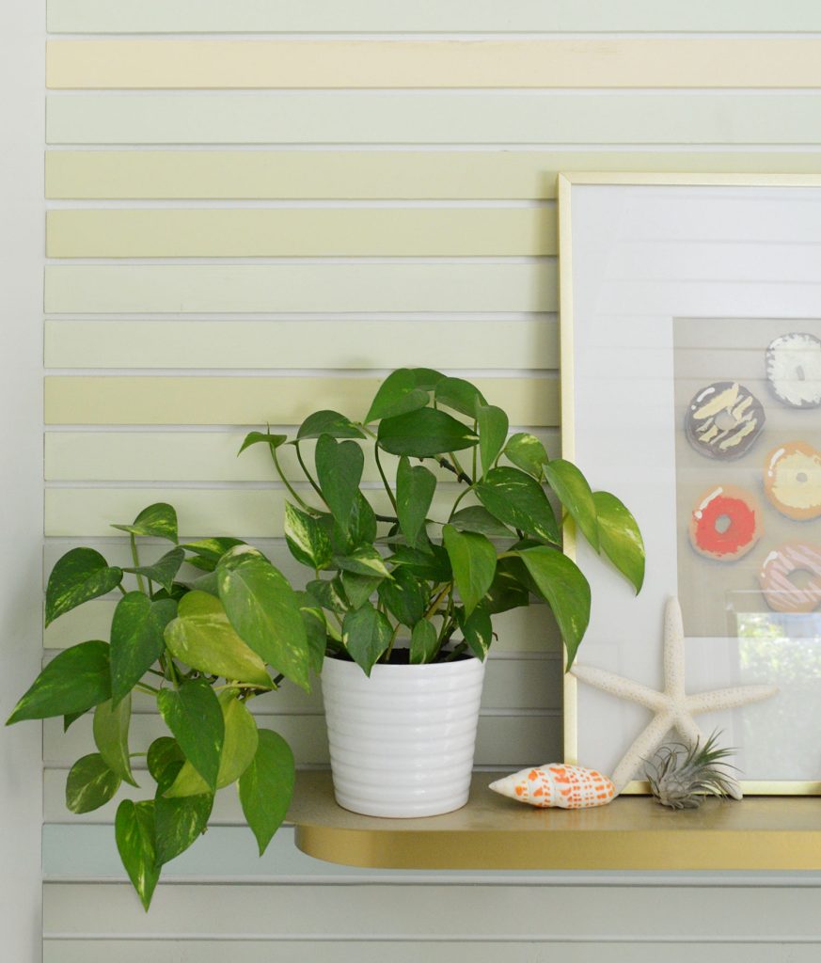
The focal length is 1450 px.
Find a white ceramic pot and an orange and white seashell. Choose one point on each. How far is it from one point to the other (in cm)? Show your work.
White ceramic pot: at (402, 735), depth ~ 113.1 cm
Orange and white seashell: at (558, 787), depth ~ 116.8 cm
Gap across the image ~ 13.5 cm
Depth gap = 116.8 - 113.1 = 3.7 cm
Total distance = sqrt(gap across the image**2 + depth gap**2) = sqrt(13.5**2 + 3.7**2) = 14.0 cm
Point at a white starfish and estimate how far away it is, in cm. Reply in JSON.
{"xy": [667, 700], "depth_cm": 120.6}
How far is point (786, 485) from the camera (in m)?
1.249
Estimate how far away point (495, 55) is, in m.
1.279
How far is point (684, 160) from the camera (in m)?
1.278
